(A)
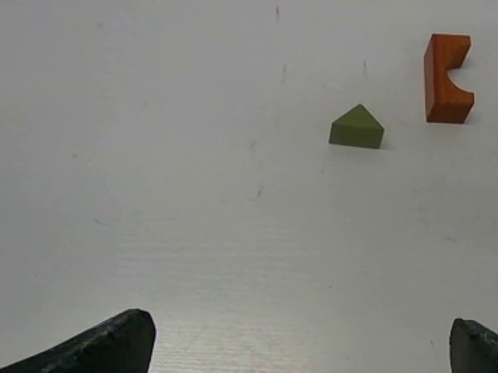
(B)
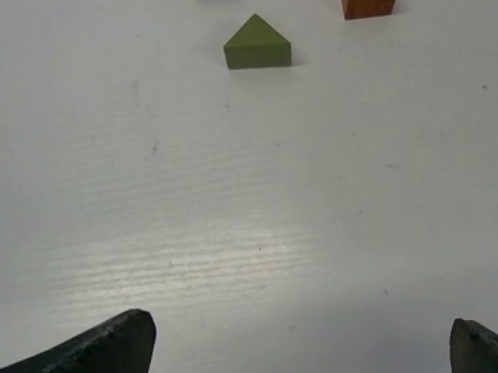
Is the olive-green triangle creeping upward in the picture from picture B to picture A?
No
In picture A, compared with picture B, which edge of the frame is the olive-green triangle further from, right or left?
Left
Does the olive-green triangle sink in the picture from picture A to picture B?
No
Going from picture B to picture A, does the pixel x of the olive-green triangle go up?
Yes
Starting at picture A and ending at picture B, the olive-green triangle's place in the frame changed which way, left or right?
Left
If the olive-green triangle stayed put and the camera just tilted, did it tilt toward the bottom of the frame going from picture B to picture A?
No
